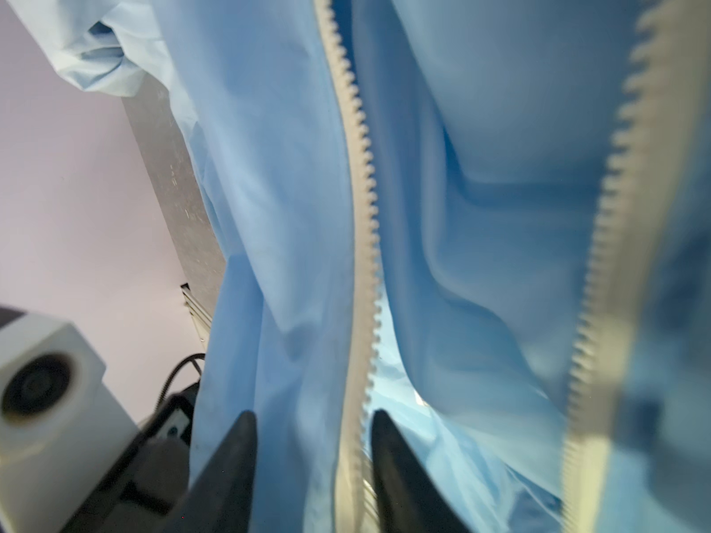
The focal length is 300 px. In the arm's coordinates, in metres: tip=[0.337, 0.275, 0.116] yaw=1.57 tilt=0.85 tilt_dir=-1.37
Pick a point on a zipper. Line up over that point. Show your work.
Zipper: at (354, 491)
Spot straight below the gripper: (309, 427)
Error right in the picture ≈ 0.021 m
Error up in the picture ≈ 0.005 m (measured parallel to the ground, though from here the point appears below the landing spot)
Picture right, in the arm's axes = (cos(yaw), sin(yaw)) = (cos(1.57), sin(1.57)) = (0.001, 1.000)
Picture up, in the arm's axes = (-sin(yaw), cos(yaw)) = (-1.000, 0.001)
Move = error right · picture right + error up · picture up = 0.021 · (0.001, 1.000) + 0.005 · (-1.000, 0.001) = (-0.005, 0.021) m
Goal = tip + move = (0.337, 0.275) + (-0.005, 0.021) = (0.332, 0.296) m
Distance to move = √((-0.005)² + 0.021²) = 0.022 m
Lined up before the move (within 0.02 m)? 0.022 ≥ 0.02, so no
